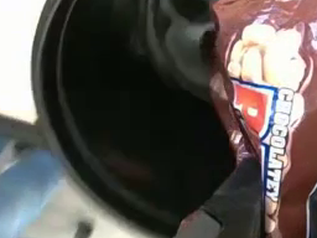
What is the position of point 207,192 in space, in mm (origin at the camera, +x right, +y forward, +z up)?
(24, 197, -36)

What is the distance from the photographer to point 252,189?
0.275 feet

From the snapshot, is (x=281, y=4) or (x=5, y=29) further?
(x=5, y=29)

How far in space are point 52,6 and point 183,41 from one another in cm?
12.6

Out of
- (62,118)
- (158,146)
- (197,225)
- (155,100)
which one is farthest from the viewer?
(155,100)

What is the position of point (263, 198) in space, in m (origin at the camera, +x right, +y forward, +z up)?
(0.023, 0.085, -0.017)

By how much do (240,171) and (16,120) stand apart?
0.775 ft

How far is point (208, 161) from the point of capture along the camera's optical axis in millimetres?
213

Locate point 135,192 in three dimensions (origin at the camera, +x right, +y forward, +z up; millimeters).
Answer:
(-9, 185, -32)

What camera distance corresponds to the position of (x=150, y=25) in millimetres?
246

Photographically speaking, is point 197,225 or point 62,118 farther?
point 62,118

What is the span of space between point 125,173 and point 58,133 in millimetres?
38

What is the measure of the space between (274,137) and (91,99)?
0.364 ft

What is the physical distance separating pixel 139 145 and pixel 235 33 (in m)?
0.12

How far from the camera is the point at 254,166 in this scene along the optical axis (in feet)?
0.31

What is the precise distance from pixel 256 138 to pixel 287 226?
2.1 centimetres

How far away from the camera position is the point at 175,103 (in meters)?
0.25

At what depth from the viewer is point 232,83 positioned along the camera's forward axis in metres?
0.09

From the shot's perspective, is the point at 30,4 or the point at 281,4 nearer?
the point at 281,4

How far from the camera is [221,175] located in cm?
20.6

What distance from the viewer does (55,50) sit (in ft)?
0.49

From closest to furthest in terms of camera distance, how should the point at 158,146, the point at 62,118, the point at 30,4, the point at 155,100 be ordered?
the point at 62,118 → the point at 158,146 → the point at 155,100 → the point at 30,4

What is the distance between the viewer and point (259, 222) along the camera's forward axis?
0.08 meters
